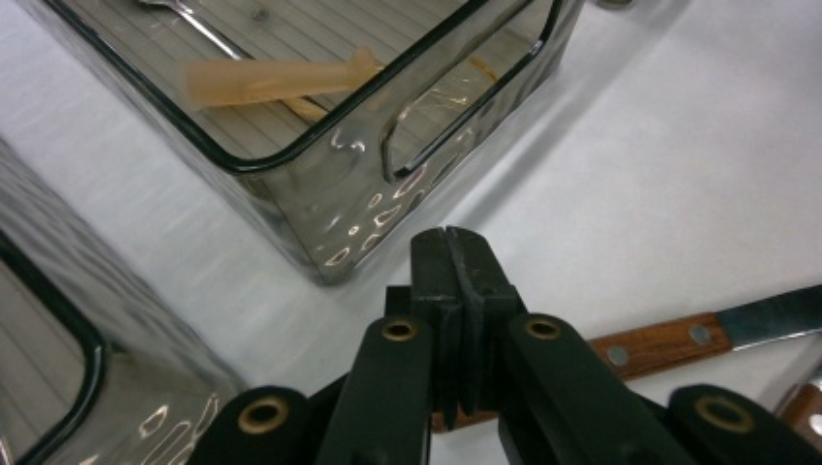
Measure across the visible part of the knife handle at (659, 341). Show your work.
Real size ≈ 1.3 cm
Edges: (655, 323), (666, 367)
Size in the image = √((666 − 655)² + (367 − 323)²) = 45 px
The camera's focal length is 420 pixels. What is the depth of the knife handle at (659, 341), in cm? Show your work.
Distance from the camera = focal length × real size / size in the image = 420 × 1.3 / 45 = 12.1 cm
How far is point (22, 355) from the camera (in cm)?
14.0
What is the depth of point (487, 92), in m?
0.15
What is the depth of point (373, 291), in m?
0.15
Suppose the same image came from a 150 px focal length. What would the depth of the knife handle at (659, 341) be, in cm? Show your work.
Distance from the camera = focal length × real size / size in the image = 150 × 1.3 / 45 = 4.3 cm
